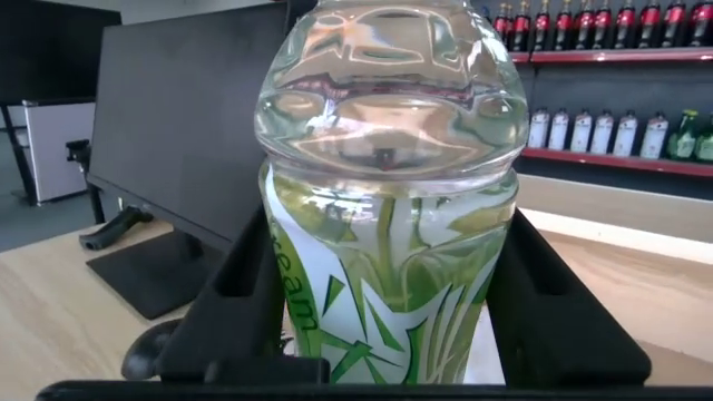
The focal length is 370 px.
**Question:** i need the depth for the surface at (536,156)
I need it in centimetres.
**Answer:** 166 centimetres.

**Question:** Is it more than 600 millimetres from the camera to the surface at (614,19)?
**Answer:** Yes.

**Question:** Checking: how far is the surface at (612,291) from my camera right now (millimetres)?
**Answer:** 370 millimetres.

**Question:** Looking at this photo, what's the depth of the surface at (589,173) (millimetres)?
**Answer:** 1600 millimetres.

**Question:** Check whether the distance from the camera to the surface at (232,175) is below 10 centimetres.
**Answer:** No.

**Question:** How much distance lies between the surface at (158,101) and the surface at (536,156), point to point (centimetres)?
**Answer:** 165 centimetres.

